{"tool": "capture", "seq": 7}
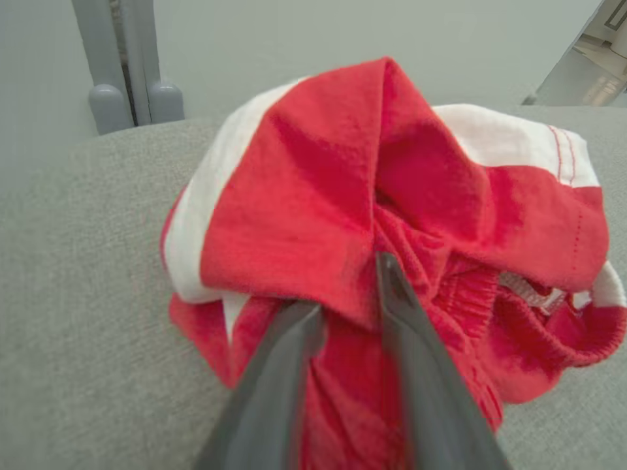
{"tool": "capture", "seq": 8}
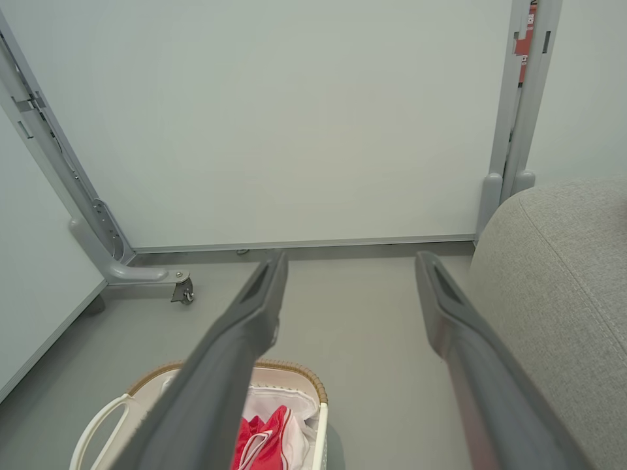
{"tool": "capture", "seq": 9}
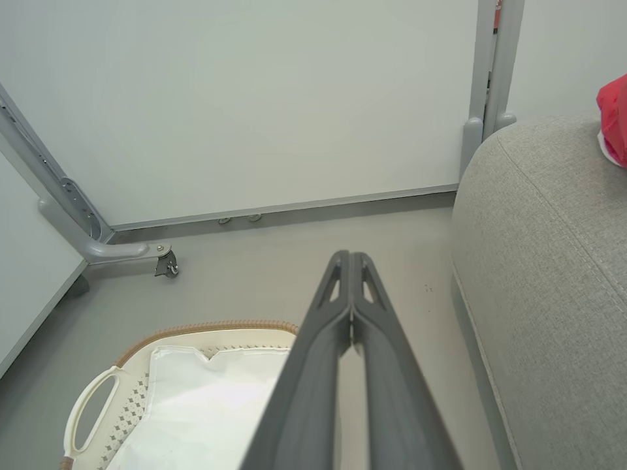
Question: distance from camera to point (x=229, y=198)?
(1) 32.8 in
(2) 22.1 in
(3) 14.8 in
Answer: (1) 32.8 in

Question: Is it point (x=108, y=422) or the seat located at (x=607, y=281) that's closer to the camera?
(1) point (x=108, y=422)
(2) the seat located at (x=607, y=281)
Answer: (2) the seat located at (x=607, y=281)

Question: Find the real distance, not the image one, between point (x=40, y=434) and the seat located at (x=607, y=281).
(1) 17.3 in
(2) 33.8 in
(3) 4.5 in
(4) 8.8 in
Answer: (2) 33.8 in

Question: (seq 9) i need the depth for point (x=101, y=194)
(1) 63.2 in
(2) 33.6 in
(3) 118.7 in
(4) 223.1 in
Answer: (2) 33.6 in

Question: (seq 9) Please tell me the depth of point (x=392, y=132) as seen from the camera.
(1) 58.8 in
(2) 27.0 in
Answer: (2) 27.0 in

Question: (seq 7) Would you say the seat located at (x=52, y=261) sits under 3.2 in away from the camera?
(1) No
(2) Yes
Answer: (1) No

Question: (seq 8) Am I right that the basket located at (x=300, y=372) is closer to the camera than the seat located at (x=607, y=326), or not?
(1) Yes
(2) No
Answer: (2) No

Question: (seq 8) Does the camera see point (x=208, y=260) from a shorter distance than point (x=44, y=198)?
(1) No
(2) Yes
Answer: (1) No

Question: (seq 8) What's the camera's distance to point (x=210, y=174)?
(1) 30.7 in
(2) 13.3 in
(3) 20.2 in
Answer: (1) 30.7 in

